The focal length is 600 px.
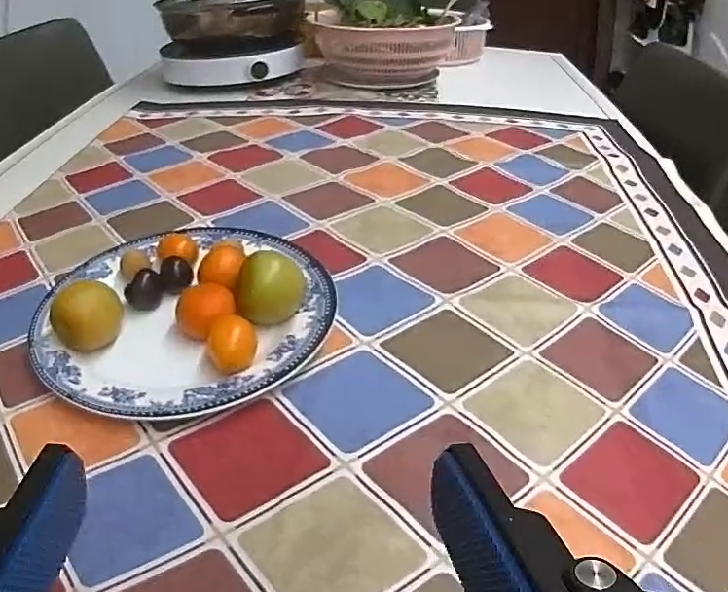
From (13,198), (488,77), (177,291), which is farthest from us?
(488,77)

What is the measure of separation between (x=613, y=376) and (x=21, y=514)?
0.372m

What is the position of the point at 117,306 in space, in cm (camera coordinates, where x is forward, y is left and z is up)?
(37.9, 16.4, -0.7)

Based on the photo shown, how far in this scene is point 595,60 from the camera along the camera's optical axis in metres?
2.228

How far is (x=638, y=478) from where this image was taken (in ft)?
1.010

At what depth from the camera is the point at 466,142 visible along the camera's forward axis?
717mm

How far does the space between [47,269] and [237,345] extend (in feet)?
0.769

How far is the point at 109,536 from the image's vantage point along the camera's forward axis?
26.6cm

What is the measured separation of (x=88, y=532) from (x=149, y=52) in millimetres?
2174

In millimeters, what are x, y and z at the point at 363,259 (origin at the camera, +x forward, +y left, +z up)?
(490, 0, 30)

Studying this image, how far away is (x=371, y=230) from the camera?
0.528m

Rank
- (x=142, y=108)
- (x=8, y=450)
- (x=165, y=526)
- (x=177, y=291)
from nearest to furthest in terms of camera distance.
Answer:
(x=165, y=526)
(x=8, y=450)
(x=177, y=291)
(x=142, y=108)

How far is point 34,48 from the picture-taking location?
94.8 cm

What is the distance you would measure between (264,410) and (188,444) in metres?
0.050

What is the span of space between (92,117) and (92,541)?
0.758 m

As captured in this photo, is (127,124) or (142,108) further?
(142,108)

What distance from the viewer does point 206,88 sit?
0.940 metres

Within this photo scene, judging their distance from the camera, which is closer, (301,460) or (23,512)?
(23,512)

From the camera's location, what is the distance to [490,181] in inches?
24.54

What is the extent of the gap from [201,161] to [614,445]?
537 mm

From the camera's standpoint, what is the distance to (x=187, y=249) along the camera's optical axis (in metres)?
0.453

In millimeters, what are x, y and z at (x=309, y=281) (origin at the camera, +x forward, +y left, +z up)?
(438, 40, 10)

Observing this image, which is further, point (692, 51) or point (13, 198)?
point (692, 51)
